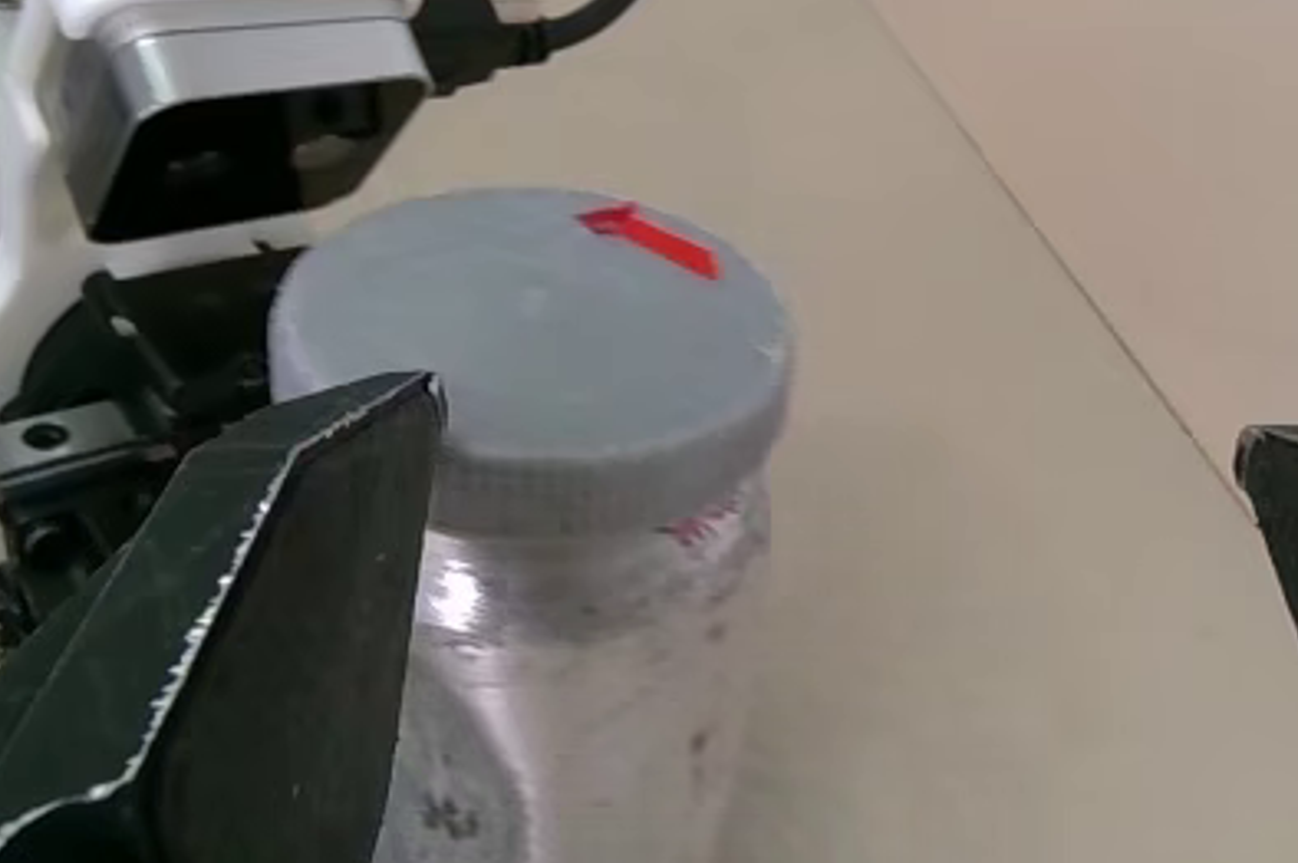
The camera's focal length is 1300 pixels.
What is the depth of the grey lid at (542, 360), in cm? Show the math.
Real size: about 5.0 cm
Endpoints: (271, 360), (789, 360)
Apparent size = 789 - 271 = 518 px
Distance from the camera = focal length * real size / apparent size = 1300 * 5.0 / 518 = 12.5 cm
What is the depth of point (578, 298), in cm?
13.4
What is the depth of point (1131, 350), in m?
0.420
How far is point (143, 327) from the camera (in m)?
0.177
